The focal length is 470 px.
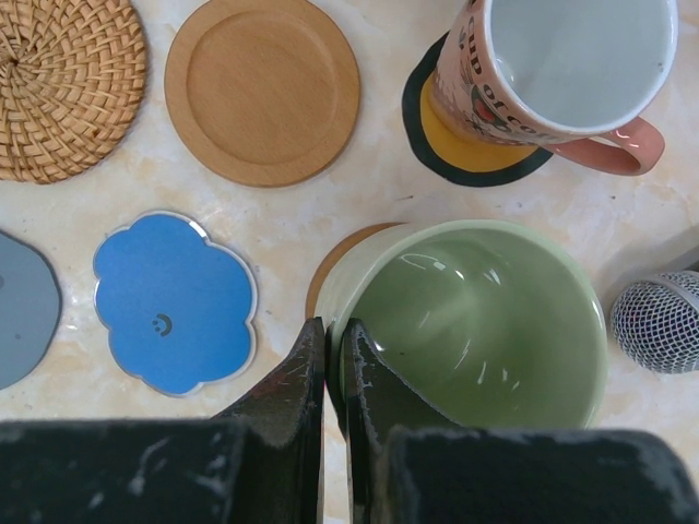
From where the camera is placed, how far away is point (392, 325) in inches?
8.28

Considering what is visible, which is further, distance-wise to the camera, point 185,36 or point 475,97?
point 185,36

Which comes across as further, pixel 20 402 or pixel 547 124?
pixel 20 402

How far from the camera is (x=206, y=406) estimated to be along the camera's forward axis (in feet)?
0.765

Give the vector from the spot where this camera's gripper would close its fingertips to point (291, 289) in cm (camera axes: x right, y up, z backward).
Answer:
(-2.6, 0.8, -8.5)

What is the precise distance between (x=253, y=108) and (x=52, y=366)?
0.154 meters

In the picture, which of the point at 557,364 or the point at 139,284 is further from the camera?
the point at 139,284

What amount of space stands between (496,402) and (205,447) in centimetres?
16.5

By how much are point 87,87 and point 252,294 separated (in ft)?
0.386

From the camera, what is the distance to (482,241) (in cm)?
16.2

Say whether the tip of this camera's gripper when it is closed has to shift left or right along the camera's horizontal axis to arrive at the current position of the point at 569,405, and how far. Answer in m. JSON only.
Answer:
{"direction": "right", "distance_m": 0.077}

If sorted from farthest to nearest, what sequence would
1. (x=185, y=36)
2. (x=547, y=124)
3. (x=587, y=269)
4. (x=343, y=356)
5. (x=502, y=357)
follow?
(x=587, y=269) > (x=185, y=36) > (x=502, y=357) > (x=547, y=124) > (x=343, y=356)

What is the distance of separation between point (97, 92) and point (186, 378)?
0.137 m

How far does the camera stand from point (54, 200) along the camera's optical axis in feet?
0.707

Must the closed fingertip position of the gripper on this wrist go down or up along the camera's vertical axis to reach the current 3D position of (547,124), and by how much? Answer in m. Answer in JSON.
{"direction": "up", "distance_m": 0.066}

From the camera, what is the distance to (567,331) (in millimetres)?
158

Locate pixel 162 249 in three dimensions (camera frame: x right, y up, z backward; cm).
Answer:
(-8.8, 0.6, -22.3)

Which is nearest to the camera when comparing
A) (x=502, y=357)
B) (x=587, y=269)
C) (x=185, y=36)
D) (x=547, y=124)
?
(x=547, y=124)

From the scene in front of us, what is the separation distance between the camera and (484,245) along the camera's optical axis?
0.541 feet

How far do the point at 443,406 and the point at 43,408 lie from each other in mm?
186

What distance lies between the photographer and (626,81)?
0.163m

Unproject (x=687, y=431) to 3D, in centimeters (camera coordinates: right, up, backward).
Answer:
(20.0, -10.1, -27.4)

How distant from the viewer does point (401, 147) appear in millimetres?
236

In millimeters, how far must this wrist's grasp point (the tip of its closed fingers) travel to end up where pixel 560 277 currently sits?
73

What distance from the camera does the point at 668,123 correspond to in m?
0.257

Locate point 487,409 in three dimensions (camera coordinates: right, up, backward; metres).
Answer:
(0.053, -0.056, -0.178)

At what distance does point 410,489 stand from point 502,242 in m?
0.132
